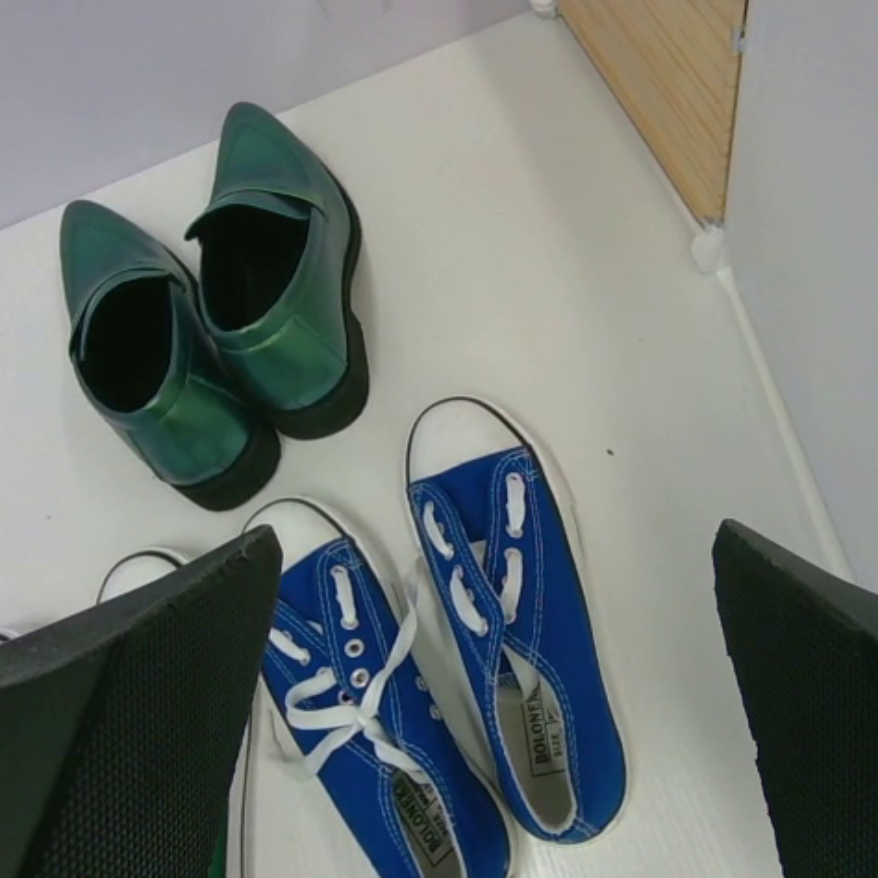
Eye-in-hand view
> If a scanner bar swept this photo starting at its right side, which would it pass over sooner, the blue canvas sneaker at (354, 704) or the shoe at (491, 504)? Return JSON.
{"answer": "the shoe"}
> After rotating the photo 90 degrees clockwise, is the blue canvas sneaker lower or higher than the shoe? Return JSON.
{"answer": "higher"}
